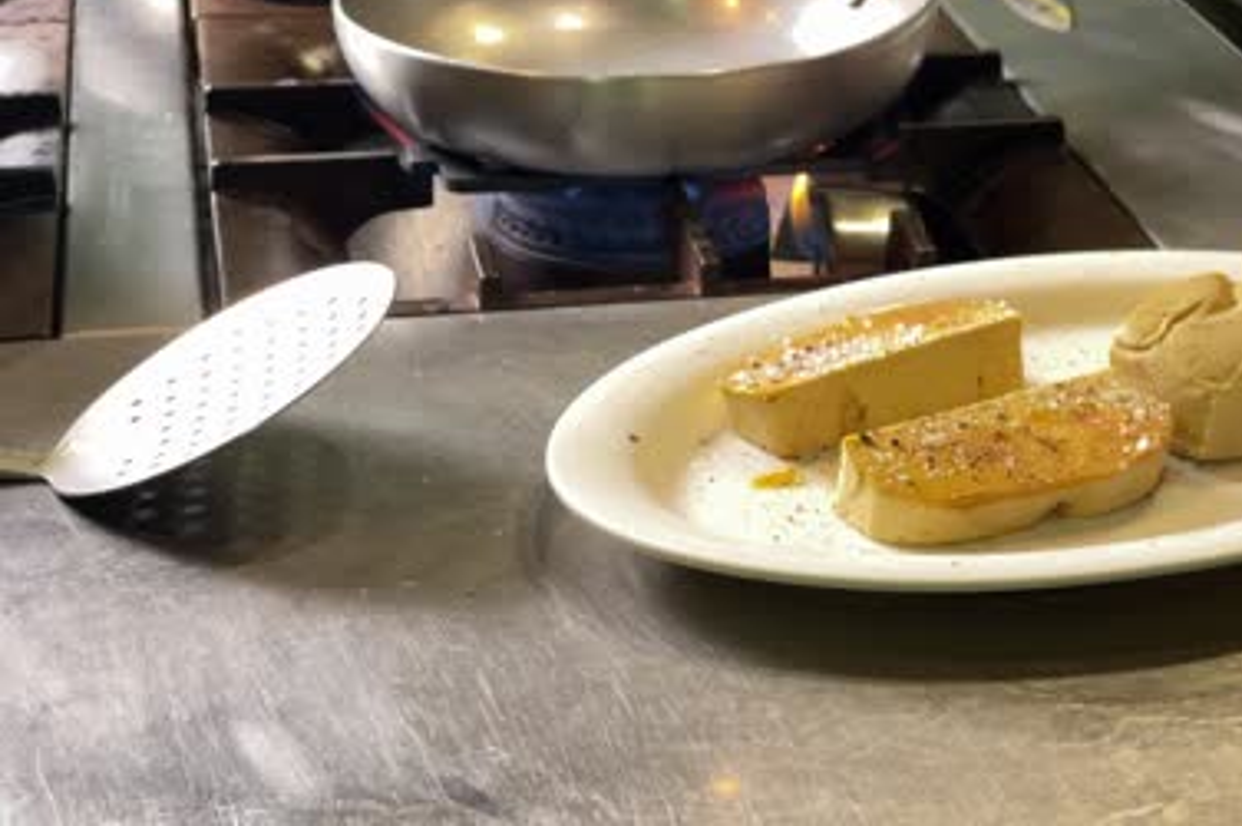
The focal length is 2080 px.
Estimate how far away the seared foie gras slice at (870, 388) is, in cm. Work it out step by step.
Opposite edges: (729, 421), (1021, 323)
Physical size ≈ 9.9 cm
Apparent size = √((1021 - 729)² + (421 - 323)²) = 308 px
Depth = focal length · physical size / apparent size = 2080 · 9.9 / 308 = 66.9 cm
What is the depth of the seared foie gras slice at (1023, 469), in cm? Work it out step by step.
Opposite edges: (835, 503), (1172, 423)
Physical size ≈ 10.2 cm
Apparent size = √((1172 - 835)² + (503 - 423)²) = 346 px
Depth = focal length · physical size / apparent size = 2080 · 10.2 / 346 = 61.3 cm
